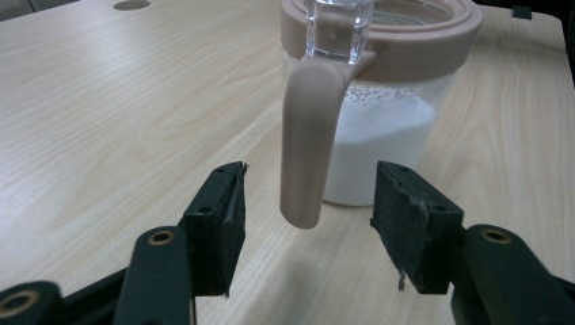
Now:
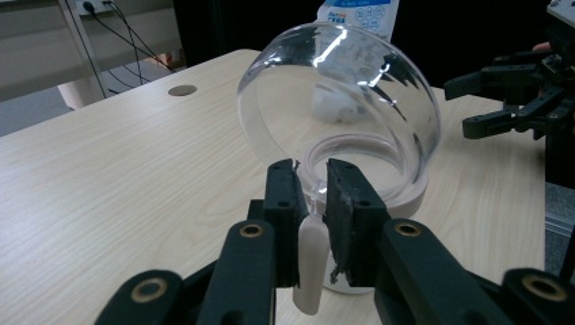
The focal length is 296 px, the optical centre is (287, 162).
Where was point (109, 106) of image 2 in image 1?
[34, 20]
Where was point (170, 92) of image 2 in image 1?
[116, 7]
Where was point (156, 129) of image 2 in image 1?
[97, 42]
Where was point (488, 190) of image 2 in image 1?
[510, 91]
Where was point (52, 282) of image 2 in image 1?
out of view
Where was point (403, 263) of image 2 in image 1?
on the gripper
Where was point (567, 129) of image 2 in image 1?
out of view
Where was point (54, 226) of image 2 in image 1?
out of view
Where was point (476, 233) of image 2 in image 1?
[504, 134]
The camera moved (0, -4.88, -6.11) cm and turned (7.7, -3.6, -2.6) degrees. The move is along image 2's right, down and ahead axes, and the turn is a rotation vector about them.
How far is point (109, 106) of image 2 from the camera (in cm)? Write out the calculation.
In image 1: (34, 20)
Lens distortion: small
Corrected for the turn = (34, 20) rotated by (-7.7, 3.6, 2.6) degrees = (82, 62)
Parallax in y = 62 - 106 = -44 px
Pixels from centre = 62 - 162 = -100 px
Depth = (focal length * move down - pixels from centre * move ahead) / parallax = (296 * (-4.88) - (-100) * (-6.11)) / (-44) = (-1444.48 - 611) / (-44) = -2055.48 / (-44) = 46.7 cm
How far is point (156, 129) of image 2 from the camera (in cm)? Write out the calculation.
In image 1: (97, 42)
Lens distortion: small
Corrected for the turn = (97, 42) rotated by (-7.7, 3.6, 2.6) degrees = (134, 82)
Parallax in y = 82 - 129 = -47 px
Pixels from centre = 82 - 162 = -80 px
Depth = (focal length * move down - pixels from centre * move ahead) / parallax = (296 * (-4.88) - (-80) * (-6.11)) / (-47) = (-1444.48 - 488.8) / (-47) = -1933.28 / (-47) = 41.1 cm
